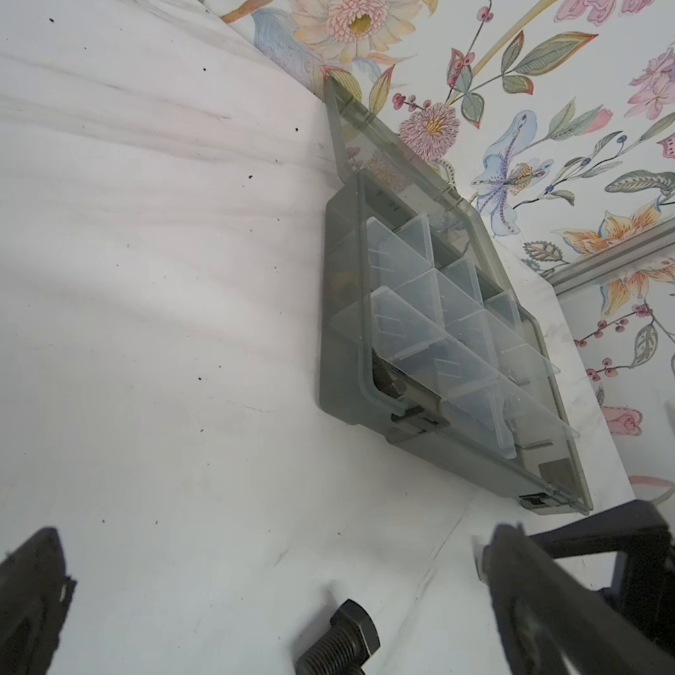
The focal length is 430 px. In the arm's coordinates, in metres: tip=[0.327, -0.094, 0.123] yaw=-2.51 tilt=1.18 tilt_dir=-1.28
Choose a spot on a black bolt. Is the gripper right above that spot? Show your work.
Black bolt: at (346, 644)
Spot straight below the gripper: (100, 579)
Error right in the image ≈ 0.116 m
Error up in the image ≈ -0.022 m
Image right, in the arm's axes = (cos(yaw), sin(yaw)) = (cos(-2.51), sin(-2.51)) = (-0.807, -0.590)
Image up, in the arm's axes = (-sin(yaw), cos(yaw)) = (0.590, -0.807)
Move = error right × image right + error up × image up = 0.116 × (-0.807, -0.590) + (-0.022) × (0.590, -0.807) = (-0.107, -0.051) m
New position = tip + move = (0.327, -0.094) + (-0.107, -0.051) = (0.220, -0.145) m
Distance to move = √((-0.107)² + (-0.051)²) = 0.119 m
Lined up (within 0.02 m)? 0.119 ≥ 0.02, so no
